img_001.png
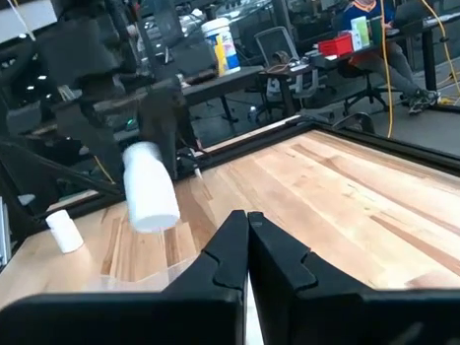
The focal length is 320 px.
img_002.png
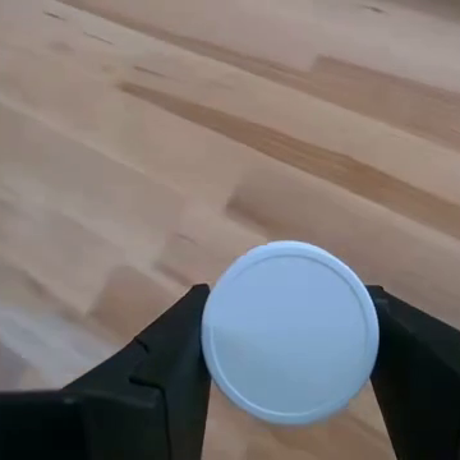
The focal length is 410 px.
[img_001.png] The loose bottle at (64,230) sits 59 cm from the camera.
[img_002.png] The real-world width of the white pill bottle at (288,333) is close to 4 cm.
